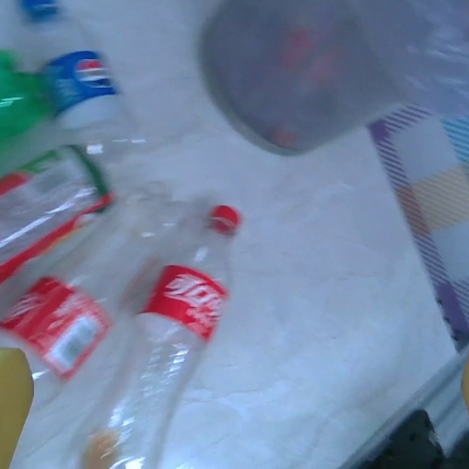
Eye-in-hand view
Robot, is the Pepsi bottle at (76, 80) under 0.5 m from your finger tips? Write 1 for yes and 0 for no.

1

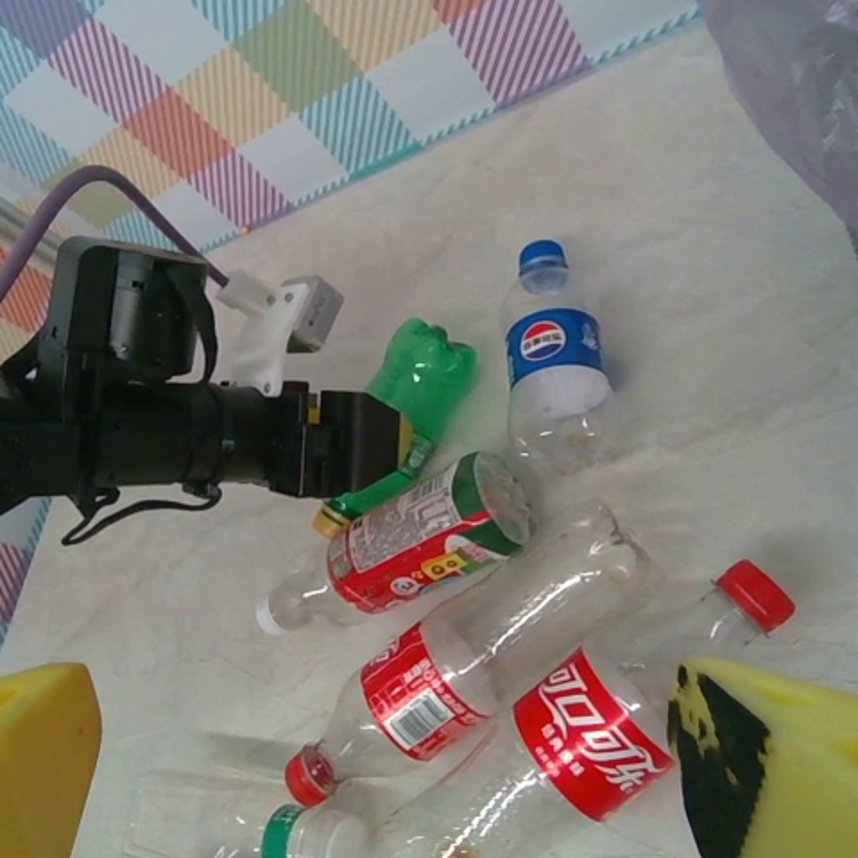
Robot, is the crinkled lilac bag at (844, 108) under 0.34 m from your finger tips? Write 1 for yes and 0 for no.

1

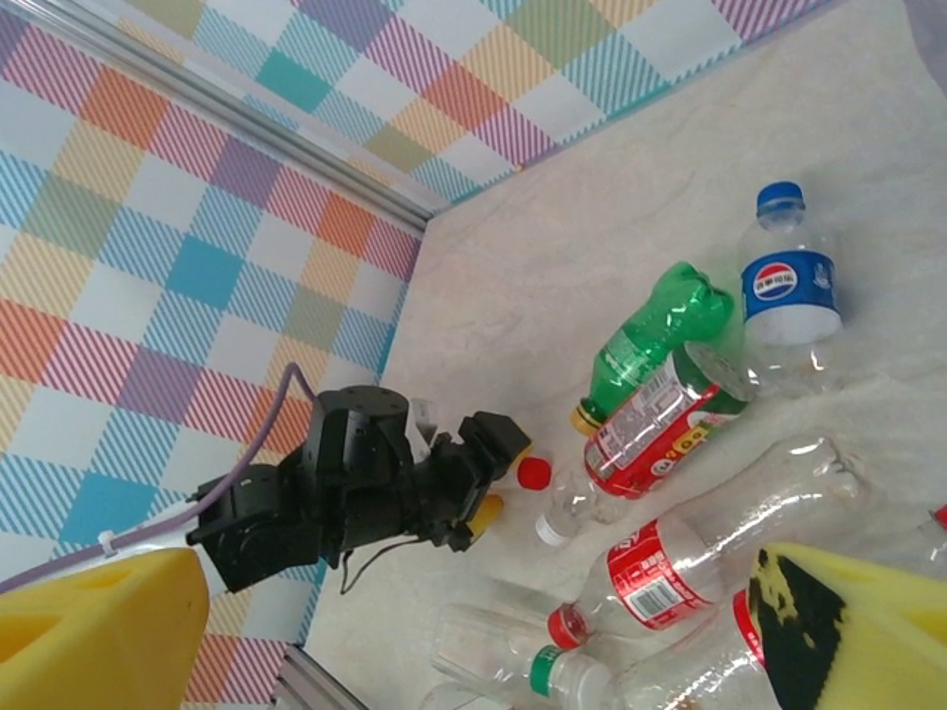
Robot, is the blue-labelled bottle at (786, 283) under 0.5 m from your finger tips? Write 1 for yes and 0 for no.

1

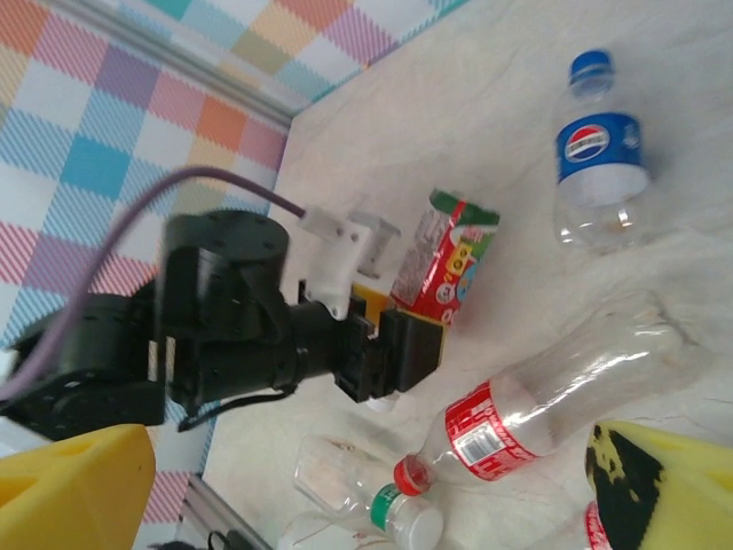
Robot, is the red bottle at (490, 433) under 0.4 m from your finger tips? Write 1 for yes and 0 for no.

1

